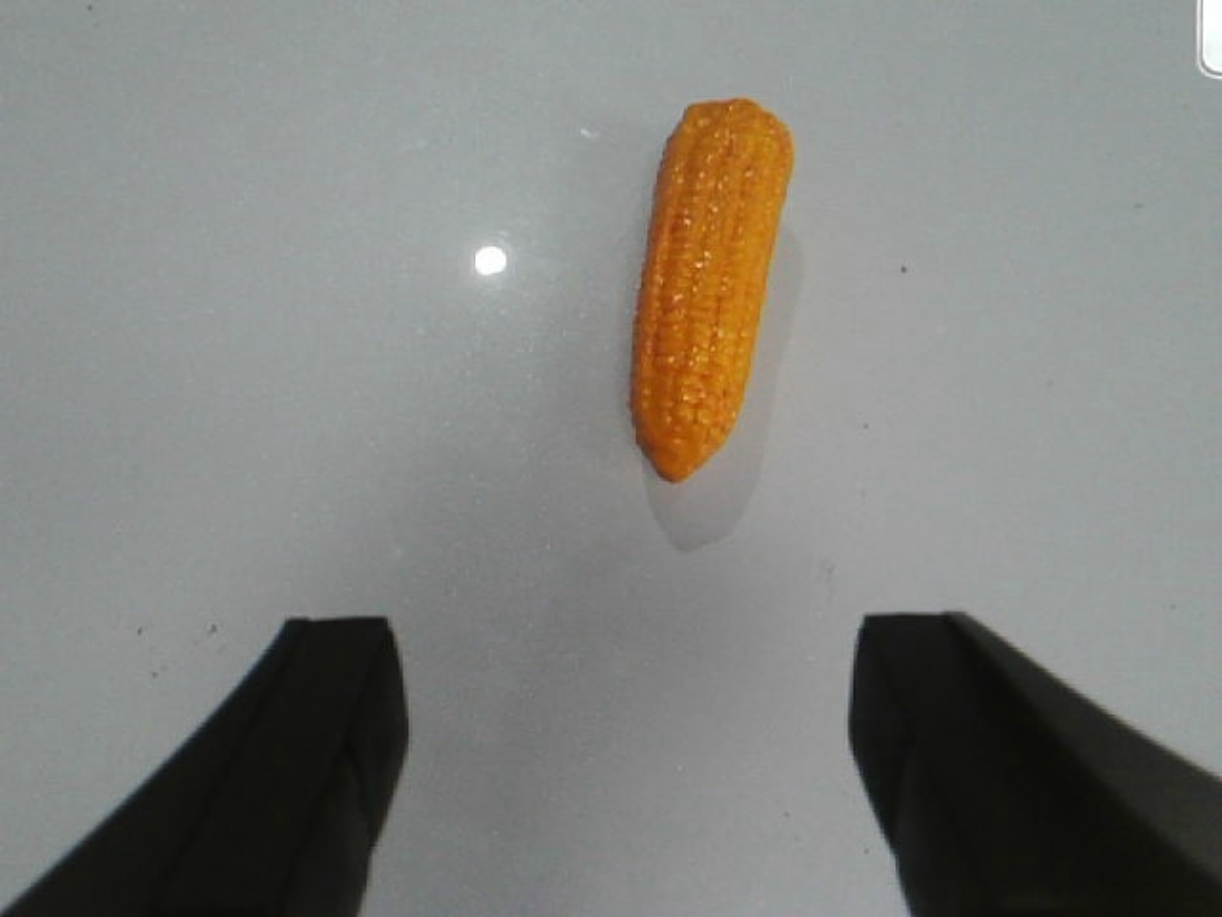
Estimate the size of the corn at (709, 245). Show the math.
Physical size ≈ 13.4 cm
Endpoints: (662, 475), (739, 100)
Size in pixels = √((739 − 662)² + (475 − 100)²) = 383 px
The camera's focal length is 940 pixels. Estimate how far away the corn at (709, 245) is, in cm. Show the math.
Depth = focal length × physical size ÷ size in pixels = 940 × 13.4 ÷ 383 = 32.9 cm
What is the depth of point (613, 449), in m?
0.33
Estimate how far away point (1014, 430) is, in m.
0.33
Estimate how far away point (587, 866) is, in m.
0.28
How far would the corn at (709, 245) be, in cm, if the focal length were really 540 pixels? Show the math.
Depth = focal length × physical size ÷ size in pixels = 540 × 13.4 ÷ 383 = 18.9 cm
